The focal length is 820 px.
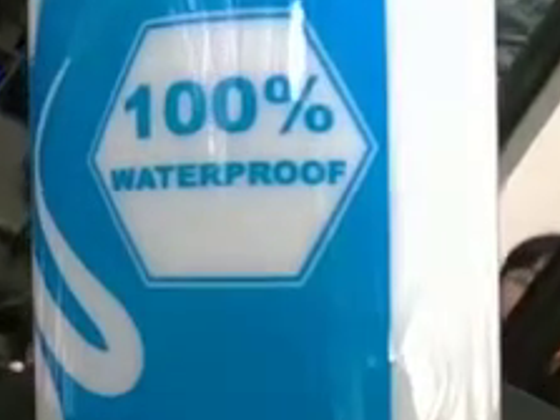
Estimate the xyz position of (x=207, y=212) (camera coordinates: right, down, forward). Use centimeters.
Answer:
(-0.6, 0.0, 6.4)

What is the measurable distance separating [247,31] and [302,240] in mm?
17

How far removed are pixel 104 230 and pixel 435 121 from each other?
0.028 m

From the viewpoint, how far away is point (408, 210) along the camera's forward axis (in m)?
0.066

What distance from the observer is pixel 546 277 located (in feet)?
1.900

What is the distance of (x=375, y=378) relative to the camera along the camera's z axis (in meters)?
0.065

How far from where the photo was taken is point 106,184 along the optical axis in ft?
0.217

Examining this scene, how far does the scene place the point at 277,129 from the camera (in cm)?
6.4

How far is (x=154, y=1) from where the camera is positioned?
0.065 m

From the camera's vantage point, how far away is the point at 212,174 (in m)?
0.064

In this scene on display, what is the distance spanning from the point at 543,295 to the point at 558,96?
249.0 cm

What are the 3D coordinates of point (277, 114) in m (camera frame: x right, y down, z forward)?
(0.000, -0.007, 0.064)

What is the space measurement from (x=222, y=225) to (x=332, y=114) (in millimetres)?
12

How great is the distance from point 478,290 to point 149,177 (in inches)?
1.14

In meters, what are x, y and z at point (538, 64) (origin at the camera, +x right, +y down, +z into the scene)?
(0.895, -0.511, 3.079)

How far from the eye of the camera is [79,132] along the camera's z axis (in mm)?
67

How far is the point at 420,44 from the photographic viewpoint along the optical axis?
0.223ft
